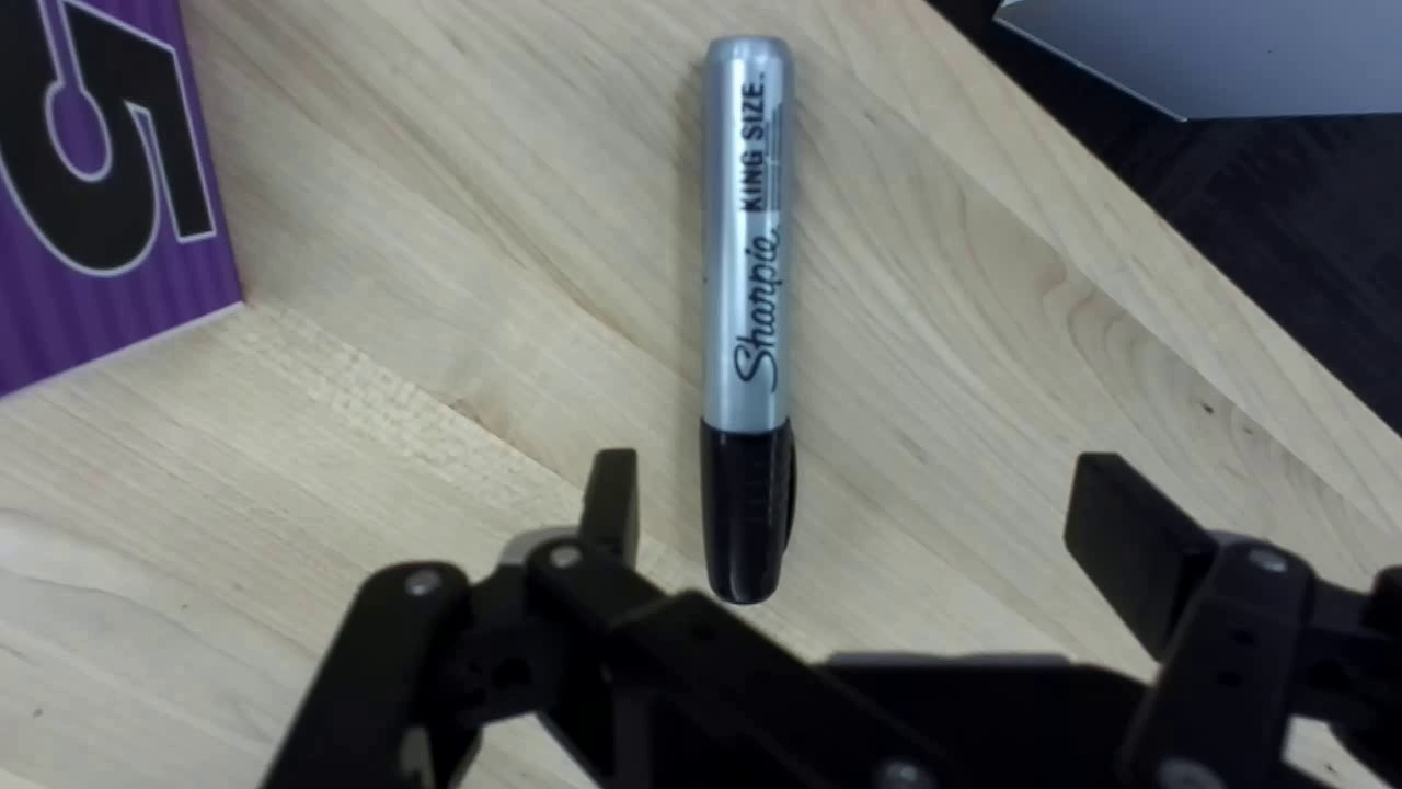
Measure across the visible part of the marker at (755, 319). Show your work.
Physical size ≈ 1.8 cm
Opposite edges: (709, 320), (787, 319)
Size in the image = √((787 − 709)² + (320 − 319)²) = 78 px
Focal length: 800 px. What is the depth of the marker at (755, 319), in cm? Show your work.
Depth = focal length × physical size ÷ size in the image = 800 × 1.8 ÷ 78 = 18.5 cm
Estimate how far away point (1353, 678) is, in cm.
11.3
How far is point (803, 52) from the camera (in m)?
0.191
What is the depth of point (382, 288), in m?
0.201
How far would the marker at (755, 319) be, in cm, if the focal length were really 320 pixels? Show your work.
Depth = focal length × physical size ÷ size in the image = 320 × 1.8 ÷ 78 = 7.4 cm
